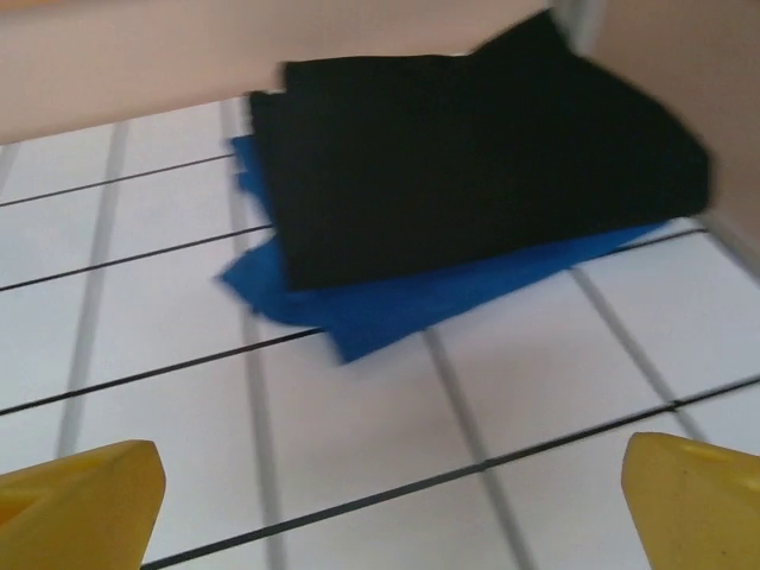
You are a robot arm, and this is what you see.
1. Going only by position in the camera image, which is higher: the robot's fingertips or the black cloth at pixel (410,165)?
the black cloth at pixel (410,165)
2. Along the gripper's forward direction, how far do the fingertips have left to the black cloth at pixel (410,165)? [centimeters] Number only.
24.7
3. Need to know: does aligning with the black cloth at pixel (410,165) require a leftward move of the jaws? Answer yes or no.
no
